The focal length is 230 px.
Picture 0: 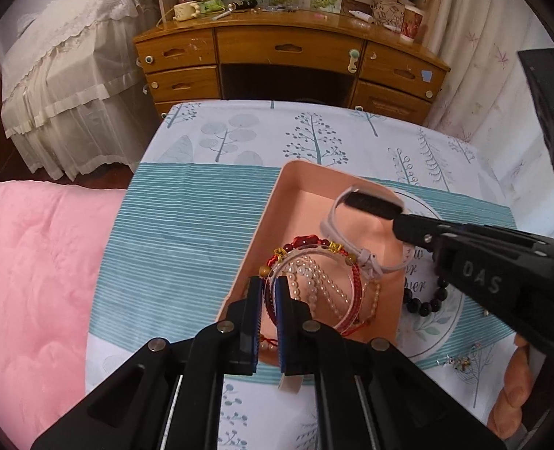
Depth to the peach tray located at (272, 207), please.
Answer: 195 mm
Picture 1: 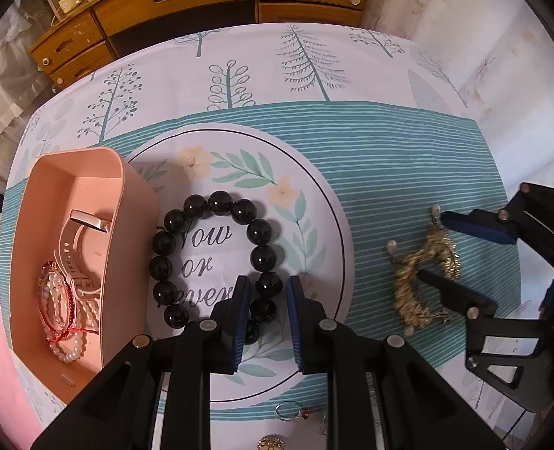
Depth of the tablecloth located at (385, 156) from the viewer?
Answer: 154 mm
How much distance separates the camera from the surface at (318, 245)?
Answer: 137 mm
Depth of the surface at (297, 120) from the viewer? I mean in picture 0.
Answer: 309 mm
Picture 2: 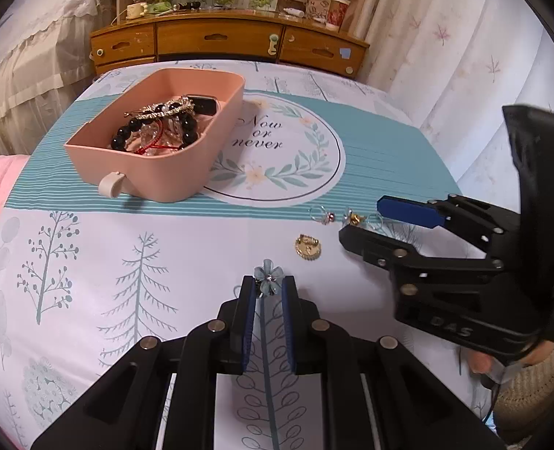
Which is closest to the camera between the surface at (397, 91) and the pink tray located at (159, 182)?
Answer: the pink tray located at (159, 182)
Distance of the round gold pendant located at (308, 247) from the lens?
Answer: 166 mm
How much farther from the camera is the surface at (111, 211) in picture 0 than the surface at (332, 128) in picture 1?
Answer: 216 mm
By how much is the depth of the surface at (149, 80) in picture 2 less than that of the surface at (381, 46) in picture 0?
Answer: 299 mm
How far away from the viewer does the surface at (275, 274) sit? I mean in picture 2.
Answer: 149 mm
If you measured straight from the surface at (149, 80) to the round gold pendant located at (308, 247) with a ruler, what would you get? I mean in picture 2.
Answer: 268 mm
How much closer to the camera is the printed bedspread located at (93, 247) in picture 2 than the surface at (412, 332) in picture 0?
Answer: 46 mm
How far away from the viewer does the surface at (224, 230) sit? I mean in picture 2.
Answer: 164 mm
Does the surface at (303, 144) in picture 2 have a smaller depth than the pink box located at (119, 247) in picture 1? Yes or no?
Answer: no
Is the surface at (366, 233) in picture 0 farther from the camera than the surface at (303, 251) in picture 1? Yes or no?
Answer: yes
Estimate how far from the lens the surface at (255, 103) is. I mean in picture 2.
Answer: 270 mm
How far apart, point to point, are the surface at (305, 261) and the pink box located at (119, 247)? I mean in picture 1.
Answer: 106 mm
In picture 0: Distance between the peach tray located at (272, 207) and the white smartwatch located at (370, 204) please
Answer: 83 mm
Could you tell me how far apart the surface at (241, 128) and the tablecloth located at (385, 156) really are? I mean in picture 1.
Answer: 111 mm
